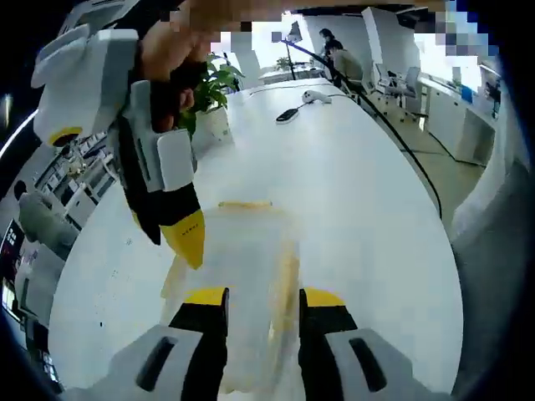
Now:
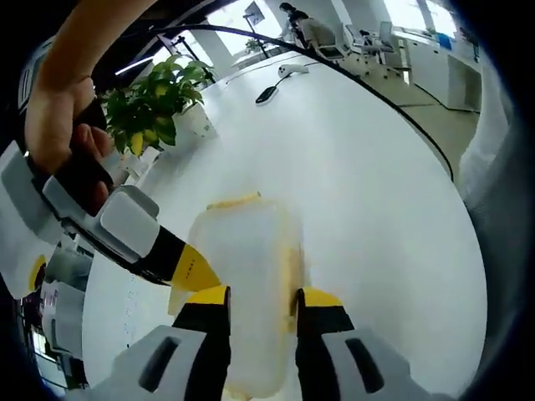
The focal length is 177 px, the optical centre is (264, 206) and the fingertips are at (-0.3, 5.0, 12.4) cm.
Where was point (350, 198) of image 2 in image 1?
[348, 225]
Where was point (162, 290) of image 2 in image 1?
[156, 271]
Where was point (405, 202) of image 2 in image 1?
[397, 238]
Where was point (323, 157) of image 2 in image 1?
[331, 184]
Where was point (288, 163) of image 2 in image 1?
[298, 183]
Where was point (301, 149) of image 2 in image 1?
[311, 173]
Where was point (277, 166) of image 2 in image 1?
[287, 184]
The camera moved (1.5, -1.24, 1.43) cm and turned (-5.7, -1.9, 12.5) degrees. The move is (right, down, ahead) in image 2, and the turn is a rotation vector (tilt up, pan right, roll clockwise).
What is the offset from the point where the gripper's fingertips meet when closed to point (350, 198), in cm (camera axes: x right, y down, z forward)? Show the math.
Same point in image 1: (348, 225)
Lens distortion: small
Without the rotation = (348, 225) rotated by (5.7, 1.9, -12.5) degrees = (355, 188)
Shift in y = 188 - 198 = -10 px
Pixels from centre = 188 - 206 = -18 px
Depth = (focal length * move down - pixels from centre * move ahead) / shift = (177 * (-1.24) - (-18) * 1.43) / (-10) = (-219.48 - (-25.74)) / (-10) = -193.74 / (-10) = 19.4 cm
Right of the camera ~ 10.3 cm
Down from the camera ~ -1.0 cm
Offset = (right, down, depth) - fingertips = (10.3, -1.0, 19.4) - (-0.3, 5.0, 12.4) = (10.6, -6.0, 7.0) cm
Is that point where the fingertips would close? no
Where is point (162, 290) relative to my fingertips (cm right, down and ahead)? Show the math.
Same point in image 1: (156, 271)
Lens distortion: too large to triangulate
Depth by eye ~ 24.7 cm
Right of the camera ~ -17.8 cm
Down from the camera ~ 14.6 cm
Offset = (right, down, depth) - fingertips = (-17.8, 14.6, 24.7) - (-0.3, 5.0, 12.4) = (-17.5, 9.6, 12.3) cm
Is that point where the fingertips would close? no
